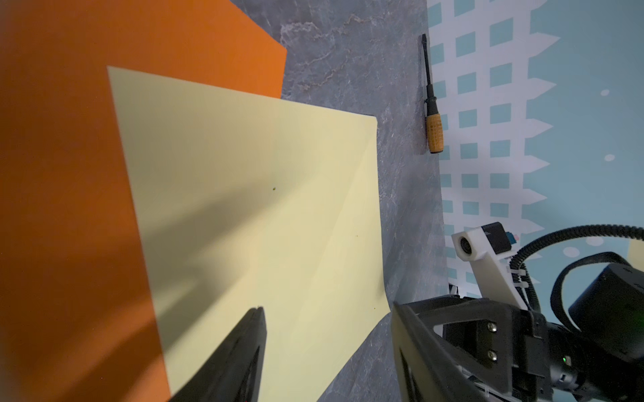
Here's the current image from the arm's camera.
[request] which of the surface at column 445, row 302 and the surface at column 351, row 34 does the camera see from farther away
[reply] The surface at column 445, row 302
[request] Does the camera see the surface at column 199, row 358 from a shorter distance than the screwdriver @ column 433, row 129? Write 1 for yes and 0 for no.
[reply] 1
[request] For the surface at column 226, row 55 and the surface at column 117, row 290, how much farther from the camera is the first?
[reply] Roughly 2.8 cm
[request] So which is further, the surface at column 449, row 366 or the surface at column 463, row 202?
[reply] The surface at column 463, row 202
